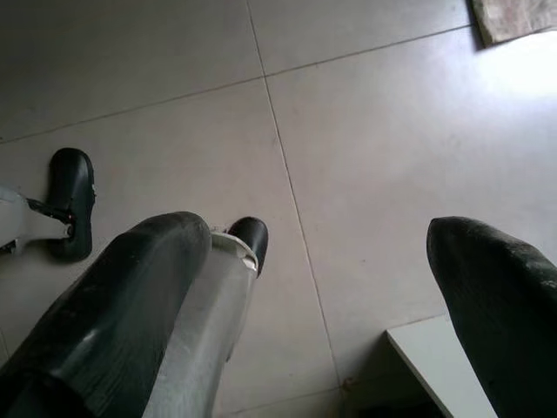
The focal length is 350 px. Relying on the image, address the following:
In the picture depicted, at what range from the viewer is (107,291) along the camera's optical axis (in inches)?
2.33

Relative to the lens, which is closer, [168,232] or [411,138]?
[168,232]

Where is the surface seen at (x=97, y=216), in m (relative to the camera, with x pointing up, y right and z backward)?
(-0.018, -0.325, -0.637)

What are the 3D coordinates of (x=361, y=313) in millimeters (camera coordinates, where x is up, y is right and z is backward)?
(-200, 159, -658)

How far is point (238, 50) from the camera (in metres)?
0.614

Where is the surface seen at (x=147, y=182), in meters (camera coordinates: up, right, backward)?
(0.043, -0.232, -0.633)

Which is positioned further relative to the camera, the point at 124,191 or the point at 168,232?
the point at 124,191

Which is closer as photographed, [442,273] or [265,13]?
[442,273]

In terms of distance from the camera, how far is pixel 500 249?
2.81 inches

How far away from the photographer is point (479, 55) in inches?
24.46

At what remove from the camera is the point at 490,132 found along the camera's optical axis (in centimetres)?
63.1

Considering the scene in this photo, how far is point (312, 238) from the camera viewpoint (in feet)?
2.115

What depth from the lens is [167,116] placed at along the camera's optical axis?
0.622 m

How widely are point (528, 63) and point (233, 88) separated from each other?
0.529 meters

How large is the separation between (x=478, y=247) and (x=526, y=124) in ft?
2.314

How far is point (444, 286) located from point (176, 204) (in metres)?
0.590

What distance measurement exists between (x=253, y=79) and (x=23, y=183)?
0.450 m

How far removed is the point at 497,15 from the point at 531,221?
1.220 feet

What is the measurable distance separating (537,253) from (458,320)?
0.092ft

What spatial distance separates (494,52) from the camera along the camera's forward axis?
621mm

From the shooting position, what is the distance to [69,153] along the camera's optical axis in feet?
2.016
